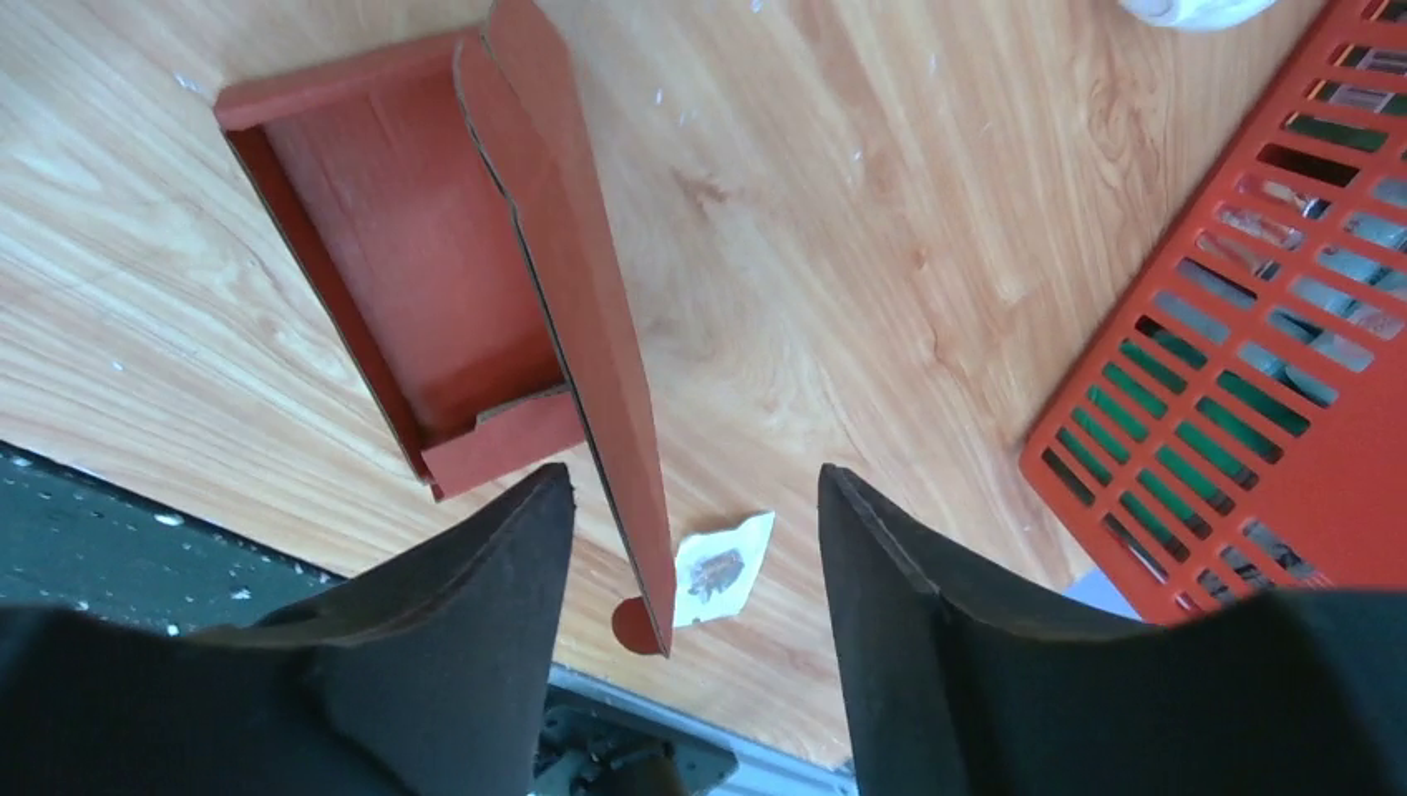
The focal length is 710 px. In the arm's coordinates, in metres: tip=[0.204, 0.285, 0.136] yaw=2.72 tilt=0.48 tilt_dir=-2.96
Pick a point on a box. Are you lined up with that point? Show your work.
Box: pixel (412, 148)
Going straight down, the gripper lands at: (541, 263)
Error right in the image: about -0.031 m
Error up in the image: about 0.043 m
Image right, in the arm's axes = (cos(yaw), sin(yaw)) = (cos(2.72), sin(2.72)) = (-0.912, 0.409)
Image up, in the arm's axes = (-sin(yaw), cos(yaw)) = (-0.409, -0.912)
Move = error right * image right + error up * image up = -0.031 * (-0.912, 0.409) + 0.043 * (-0.409, -0.912) = (0.011, -0.052) m
Goal = tip + move = (0.204, 0.285) + (0.011, -0.052) = (0.215, 0.233) m
Distance to move = sqrt(0.011^2 + (-0.052)^2) = 0.053 m
Lined up (within 0.02 m)? 0.053 >= 0.02, so no
